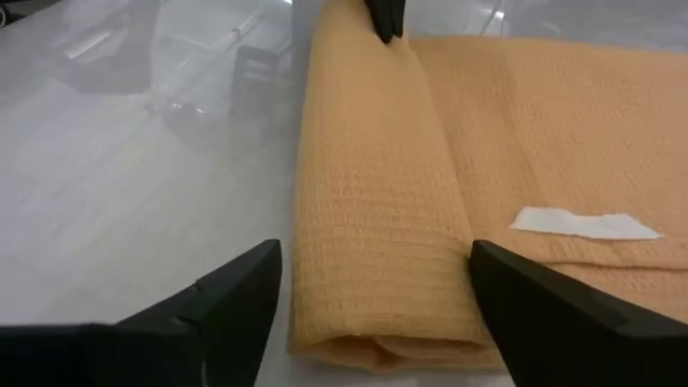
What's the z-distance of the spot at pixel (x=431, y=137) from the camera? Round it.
6 inches
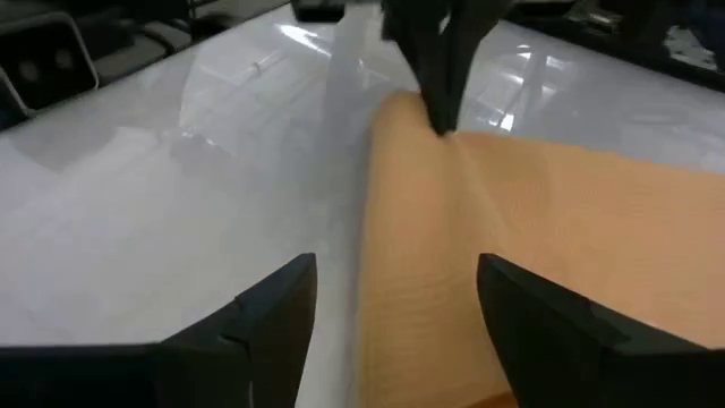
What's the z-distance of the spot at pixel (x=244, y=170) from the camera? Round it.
8 inches
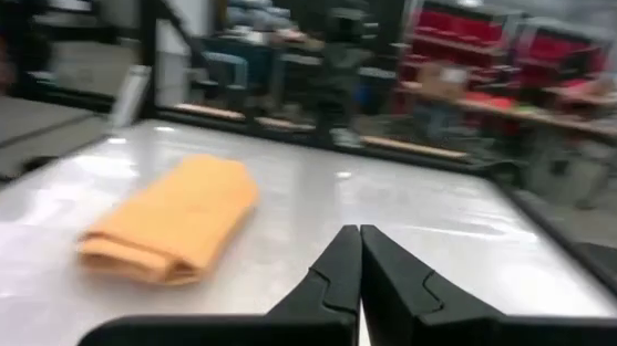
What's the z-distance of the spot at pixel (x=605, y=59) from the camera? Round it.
135 inches
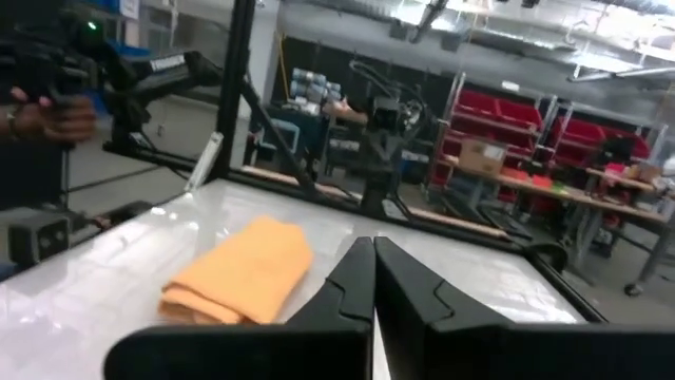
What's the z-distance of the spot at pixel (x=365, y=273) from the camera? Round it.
3 inches
